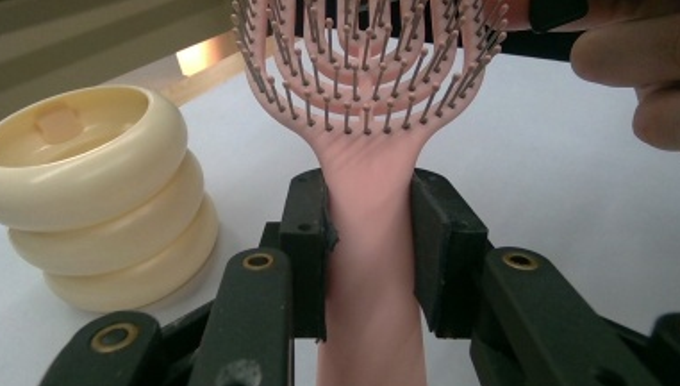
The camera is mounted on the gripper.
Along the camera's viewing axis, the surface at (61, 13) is 48 in out.
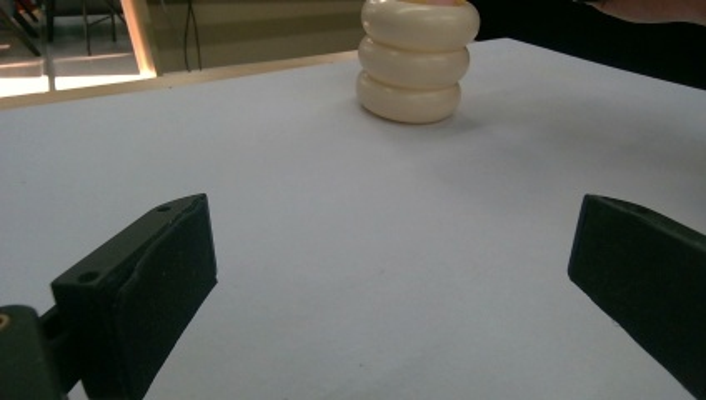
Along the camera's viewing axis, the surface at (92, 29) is 123 in out.
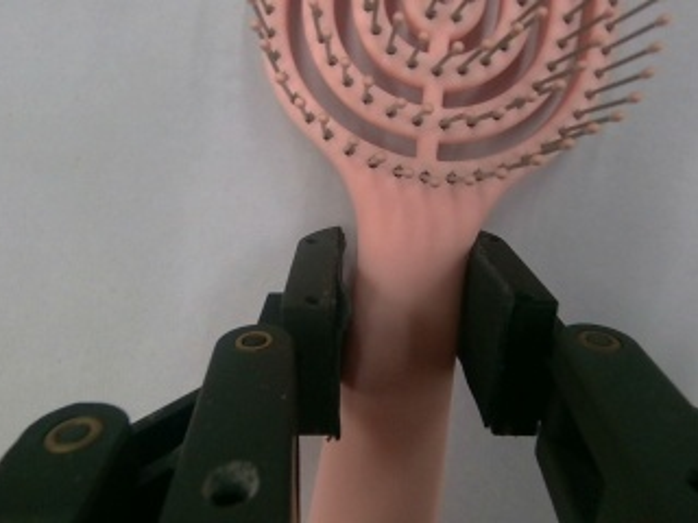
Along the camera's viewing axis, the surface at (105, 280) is 4 in out.
